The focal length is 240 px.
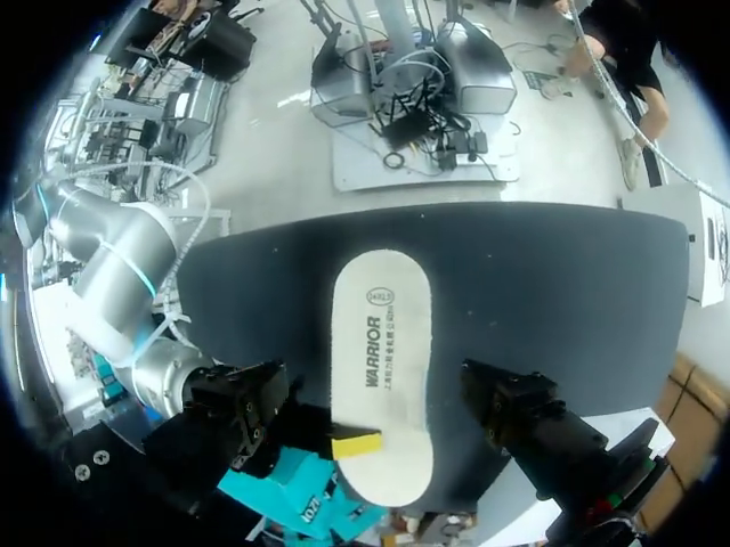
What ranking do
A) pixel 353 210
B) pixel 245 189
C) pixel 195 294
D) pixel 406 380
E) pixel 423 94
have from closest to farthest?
pixel 406 380 < pixel 195 294 < pixel 423 94 < pixel 353 210 < pixel 245 189

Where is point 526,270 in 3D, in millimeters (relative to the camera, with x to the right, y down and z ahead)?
(197, -13, 264)

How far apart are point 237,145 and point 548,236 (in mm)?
1663

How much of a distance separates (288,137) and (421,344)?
1.348 meters

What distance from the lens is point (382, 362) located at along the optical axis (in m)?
0.156

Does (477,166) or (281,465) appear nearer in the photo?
(281,465)

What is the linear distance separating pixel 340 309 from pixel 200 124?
72.77 inches

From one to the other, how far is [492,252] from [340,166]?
34.76 inches

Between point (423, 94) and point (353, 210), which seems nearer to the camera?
point (423, 94)

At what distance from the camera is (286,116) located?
1.075 metres

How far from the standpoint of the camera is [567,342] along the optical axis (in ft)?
0.843

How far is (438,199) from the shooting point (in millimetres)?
931

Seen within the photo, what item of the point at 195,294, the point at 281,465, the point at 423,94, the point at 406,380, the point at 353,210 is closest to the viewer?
the point at 406,380

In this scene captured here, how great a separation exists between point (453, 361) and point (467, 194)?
80.0 cm

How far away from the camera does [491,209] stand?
0.265 meters

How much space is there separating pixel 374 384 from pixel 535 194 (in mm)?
1040

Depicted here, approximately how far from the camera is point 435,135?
2.639 feet

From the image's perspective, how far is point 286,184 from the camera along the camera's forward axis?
113.3 centimetres

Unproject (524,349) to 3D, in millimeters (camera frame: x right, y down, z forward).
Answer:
(211, 95, 278)

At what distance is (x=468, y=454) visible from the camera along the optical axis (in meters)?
0.328

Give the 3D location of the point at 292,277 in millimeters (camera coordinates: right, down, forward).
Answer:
(-122, -6, 357)

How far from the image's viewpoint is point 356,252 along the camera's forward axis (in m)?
0.322
